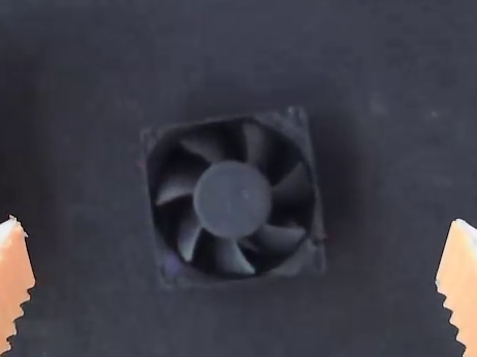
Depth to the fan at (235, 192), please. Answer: Maybe 31.0 centimeters.
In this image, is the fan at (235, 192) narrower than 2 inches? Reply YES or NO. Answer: NO.
